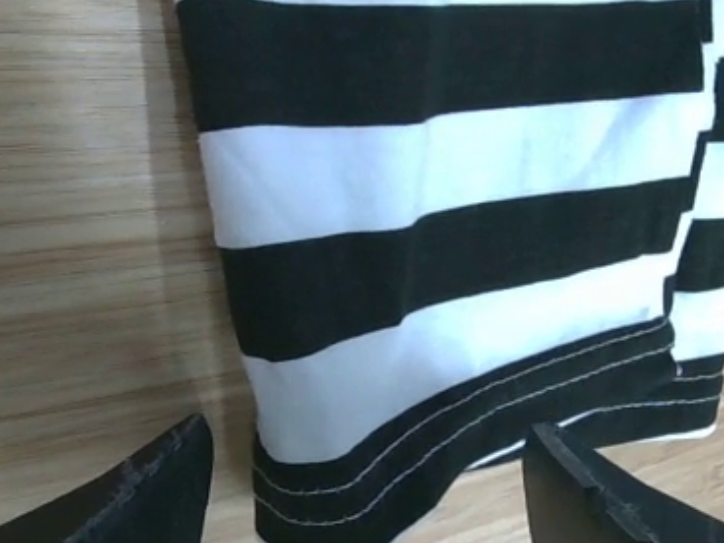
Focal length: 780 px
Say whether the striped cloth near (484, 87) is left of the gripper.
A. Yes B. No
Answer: B. No
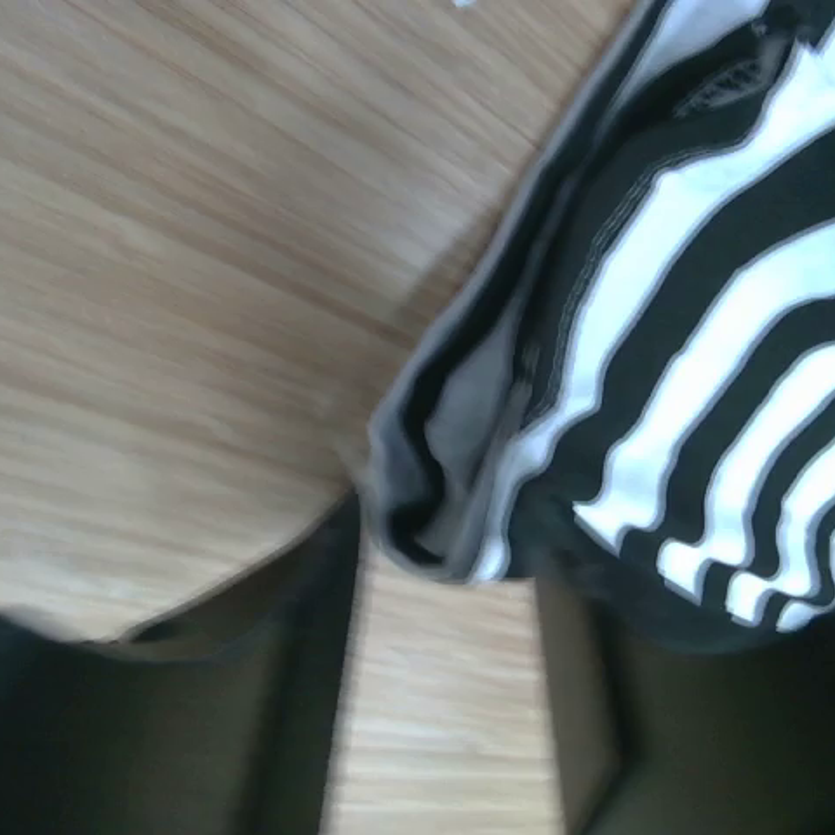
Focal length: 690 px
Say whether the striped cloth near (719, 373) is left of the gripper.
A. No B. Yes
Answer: A. No
